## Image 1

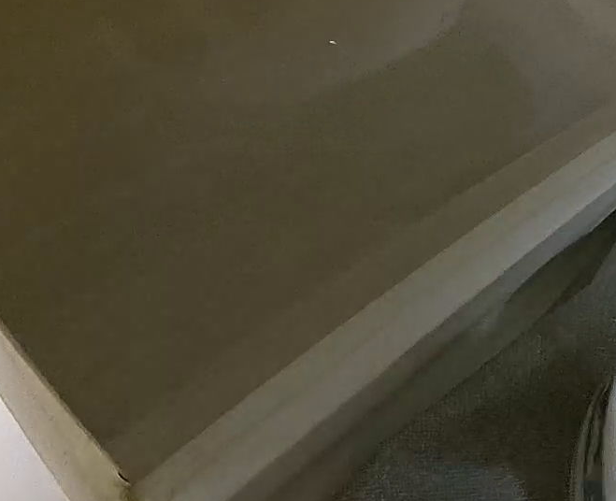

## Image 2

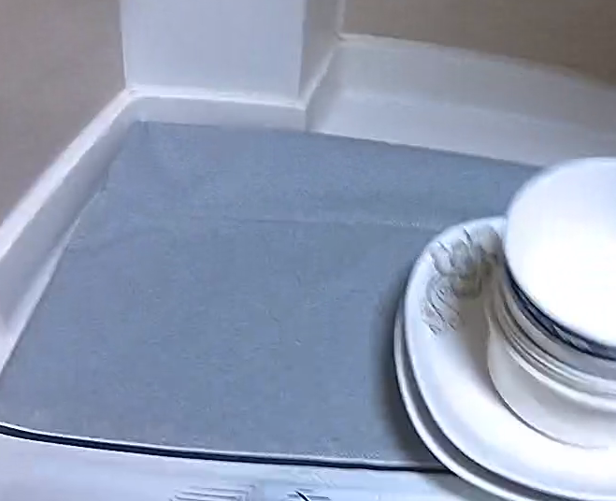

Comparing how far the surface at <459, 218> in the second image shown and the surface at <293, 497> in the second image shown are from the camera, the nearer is the surface at <293, 497> in the second image shown.
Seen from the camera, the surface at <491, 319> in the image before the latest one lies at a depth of 8.4 in.
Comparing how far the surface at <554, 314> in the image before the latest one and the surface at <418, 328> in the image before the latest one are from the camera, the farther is the surface at <554, 314> in the image before the latest one.
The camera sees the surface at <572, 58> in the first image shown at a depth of 5.7 in.
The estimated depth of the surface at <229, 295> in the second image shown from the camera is 14.1 in.
